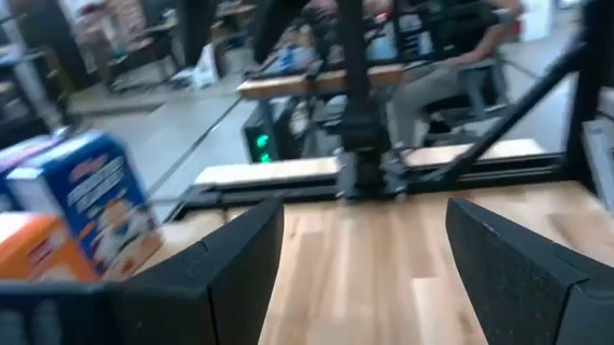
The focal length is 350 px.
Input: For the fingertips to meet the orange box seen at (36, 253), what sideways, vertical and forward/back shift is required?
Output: Left: 16.5 cm, down: 5.4 cm, forward: 5.3 cm
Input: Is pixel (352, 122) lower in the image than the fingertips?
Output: Nope
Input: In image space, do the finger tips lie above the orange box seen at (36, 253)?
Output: Yep
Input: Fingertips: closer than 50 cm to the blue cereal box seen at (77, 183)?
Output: Yep
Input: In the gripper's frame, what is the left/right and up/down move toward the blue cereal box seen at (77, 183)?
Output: Left: 21.9 cm, down: 6.2 cm
